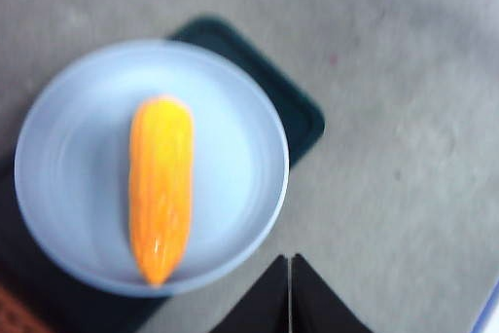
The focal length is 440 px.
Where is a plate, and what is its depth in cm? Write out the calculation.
Position in the image: (72, 159)
Edge pixels: (15, 168), (288, 168)
Size in pixels = 288 - 15 = 273 px
Actual size ≈ 19.6 cm
Depth = focal length · actual size / size in pixels = 440 · 19.6 / 273 = 31.6 cm
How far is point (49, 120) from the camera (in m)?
0.34
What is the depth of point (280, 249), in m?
0.37
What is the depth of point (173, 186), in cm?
32.4
